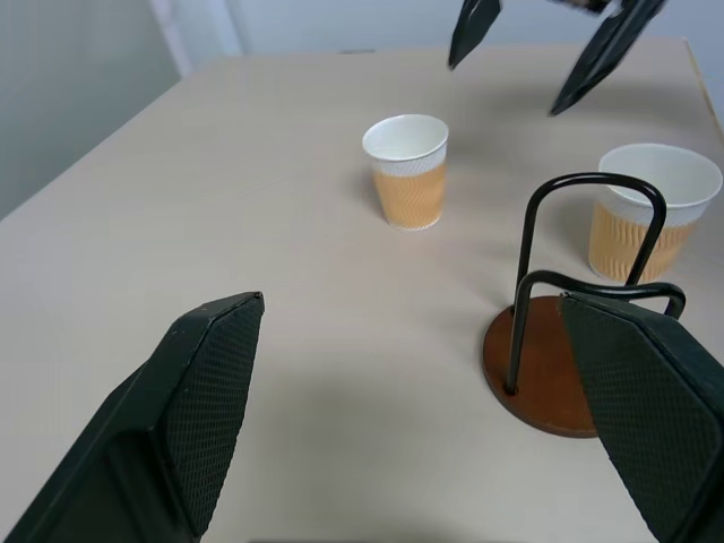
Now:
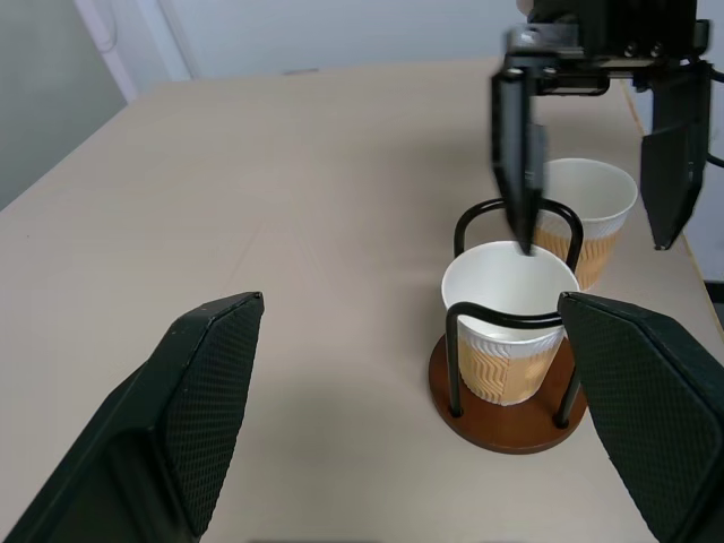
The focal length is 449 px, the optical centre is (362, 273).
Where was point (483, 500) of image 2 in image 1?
[537, 481]
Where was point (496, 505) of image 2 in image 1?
[549, 486]
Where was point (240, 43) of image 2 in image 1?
[296, 21]
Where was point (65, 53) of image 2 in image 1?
[127, 24]
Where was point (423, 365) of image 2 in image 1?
[477, 344]
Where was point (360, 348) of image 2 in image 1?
[412, 323]
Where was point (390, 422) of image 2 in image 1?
[442, 396]
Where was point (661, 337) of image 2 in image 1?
on the gripper
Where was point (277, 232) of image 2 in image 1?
[330, 205]
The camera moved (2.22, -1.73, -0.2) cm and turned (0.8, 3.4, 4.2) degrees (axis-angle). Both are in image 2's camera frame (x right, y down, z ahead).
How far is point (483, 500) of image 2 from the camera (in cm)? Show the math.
Match in image 1: (537, 481)
Lens distortion: small
With the camera's turn undone = (537, 481) rotated by (-0.8, -3.4, -4.2) degrees = (523, 472)
Parallax in x = 523 − 483 = 40 px
Pixels from centre = 523 − 362 = 161 px
Depth = (focal length × move right − pixels from centre × move ahead) ÷ parallax = (449 × 2.22 − 161 × (-0.2)) ÷ 40 = (996.78 − (-32.2)) ÷ 40 = 1028.98 ÷ 40 = 25.7 cm
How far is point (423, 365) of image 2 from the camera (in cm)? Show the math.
Match in image 1: (477, 344)
Lens distortion: small
With the camera's turn undone = (477, 344) rotated by (-0.8, -3.4, -4.2) degrees = (454, 342)
Parallax in x = 454 − 423 = 31 px
Pixels from centre = 454 − 362 = 92 px
Depth = (focal length × move right − pixels from centre × move ahead) ÷ parallax = (449 × 2.22 − 92 × (-0.2)) ÷ 31 = (996.78 − (-18.4)) ÷ 31 = 1015.18 ÷ 31 = 32.7 cm
